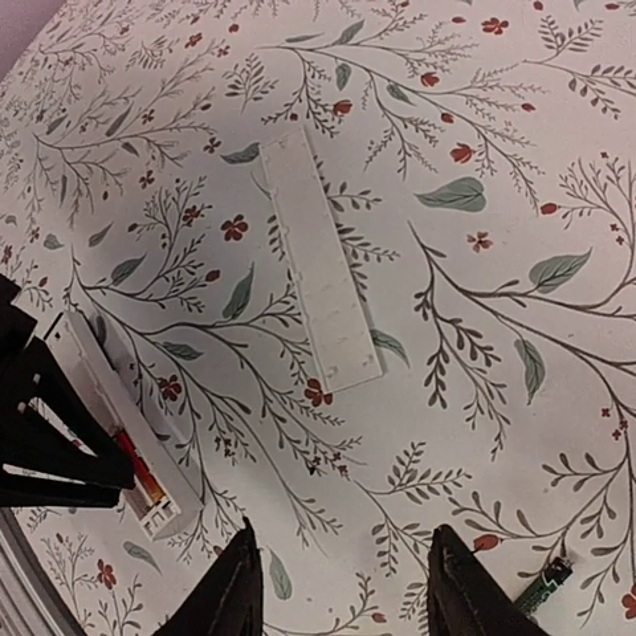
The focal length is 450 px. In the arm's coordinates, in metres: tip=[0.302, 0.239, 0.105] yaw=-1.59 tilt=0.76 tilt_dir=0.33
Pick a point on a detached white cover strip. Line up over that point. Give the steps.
Detached white cover strip: at (337, 325)
Where the gripper would land: (414, 491)
Offset right in the picture ≈ -0.031 m
Offset up in the picture ≈ 0.076 m
Picture right, in the arm's axes = (cos(yaw), sin(yaw)) = (cos(-1.59), sin(-1.59)) = (-0.019, -1.000)
Picture up, in the arm's axes = (-sin(yaw), cos(yaw)) = (1.000, -0.019)
Move = offset right × picture right + offset up × picture up = -0.031 × (-0.019, -1.000) + 0.076 × (1.000, -0.019) = (0.077, 0.030) m
Goal = tip + move = (0.302, 0.239) + (0.077, 0.030) = (0.379, 0.269) m
Length of the move = √(0.077² + 0.030²) = 0.083 m
Lined up before the move (within 0.02 m)? 0.083 ≥ 0.02, so no
